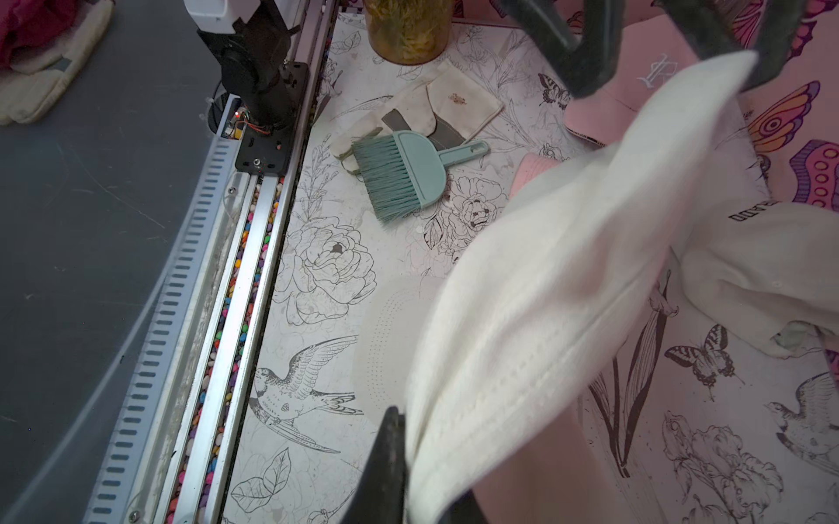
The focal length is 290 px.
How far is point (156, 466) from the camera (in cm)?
31.2
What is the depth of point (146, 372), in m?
0.340
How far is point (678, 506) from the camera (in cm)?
31.8
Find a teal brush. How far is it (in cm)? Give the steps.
Position in the image: (403, 166)
Edges: (365, 184), (484, 141)
Apparent size = √((484 − 365)² + (184 − 141)²) = 127 px
Real size ≈ 19.3 cm
Distance = focal length × real size ÷ apparent size = 290 × 19.3 ÷ 127 = 44.1 cm
